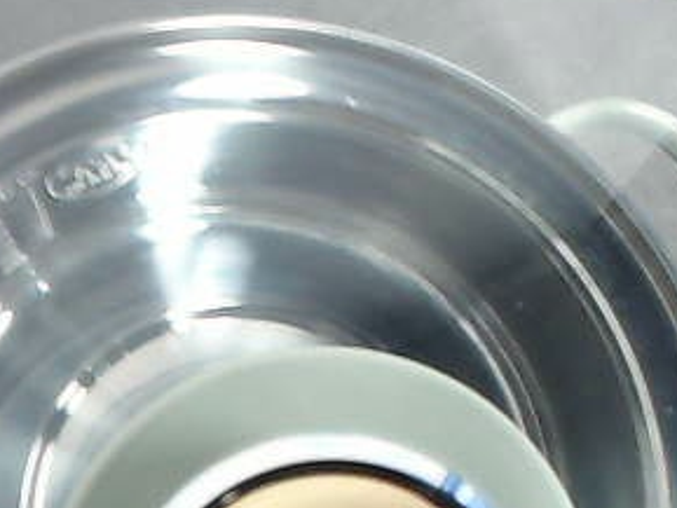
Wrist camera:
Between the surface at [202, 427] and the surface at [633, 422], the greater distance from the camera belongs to the surface at [633, 422].
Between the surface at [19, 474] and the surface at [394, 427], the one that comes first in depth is the surface at [394, 427].
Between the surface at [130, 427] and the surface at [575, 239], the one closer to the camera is the surface at [130, 427].
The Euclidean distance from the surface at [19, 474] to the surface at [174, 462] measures 163 mm.
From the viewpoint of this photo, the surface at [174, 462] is 132 mm away.
